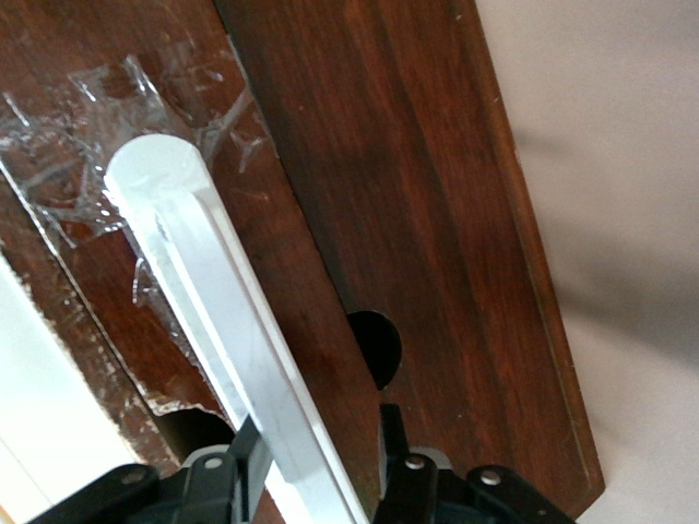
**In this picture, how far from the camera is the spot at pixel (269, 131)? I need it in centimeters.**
15.3

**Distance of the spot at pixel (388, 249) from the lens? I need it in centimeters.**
18.9

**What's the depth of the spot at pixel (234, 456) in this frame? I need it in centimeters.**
11.5

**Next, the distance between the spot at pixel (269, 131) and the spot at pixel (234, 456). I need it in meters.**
0.108

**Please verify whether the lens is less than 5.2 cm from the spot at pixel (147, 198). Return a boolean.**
False

